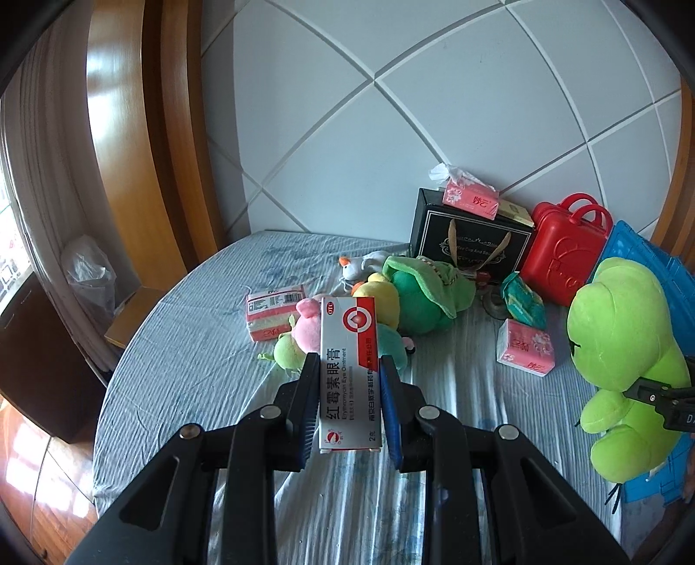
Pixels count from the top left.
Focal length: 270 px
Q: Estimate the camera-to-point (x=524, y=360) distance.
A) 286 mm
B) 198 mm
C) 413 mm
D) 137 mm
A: C
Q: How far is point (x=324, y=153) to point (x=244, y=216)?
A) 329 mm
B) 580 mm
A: A
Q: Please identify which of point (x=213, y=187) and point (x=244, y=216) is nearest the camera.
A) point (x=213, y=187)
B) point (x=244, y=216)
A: A
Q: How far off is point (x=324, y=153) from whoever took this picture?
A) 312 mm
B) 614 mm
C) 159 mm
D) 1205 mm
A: B
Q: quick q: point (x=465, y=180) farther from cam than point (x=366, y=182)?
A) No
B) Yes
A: A
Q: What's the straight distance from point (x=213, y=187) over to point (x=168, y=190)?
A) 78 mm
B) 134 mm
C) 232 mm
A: B
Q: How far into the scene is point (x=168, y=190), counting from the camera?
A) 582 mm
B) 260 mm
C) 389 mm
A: A
